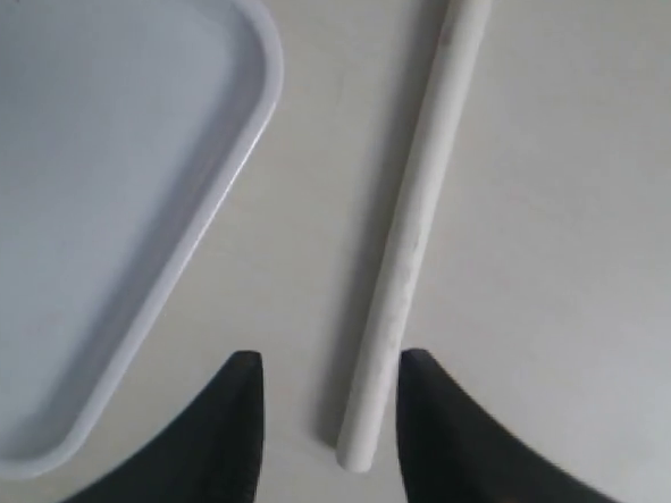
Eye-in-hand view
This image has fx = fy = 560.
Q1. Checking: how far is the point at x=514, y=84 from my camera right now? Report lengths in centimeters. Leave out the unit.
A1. 20.4

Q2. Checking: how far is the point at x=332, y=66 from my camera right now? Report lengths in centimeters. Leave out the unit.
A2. 19.9

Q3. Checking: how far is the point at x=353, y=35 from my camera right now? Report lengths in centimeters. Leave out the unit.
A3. 19.8

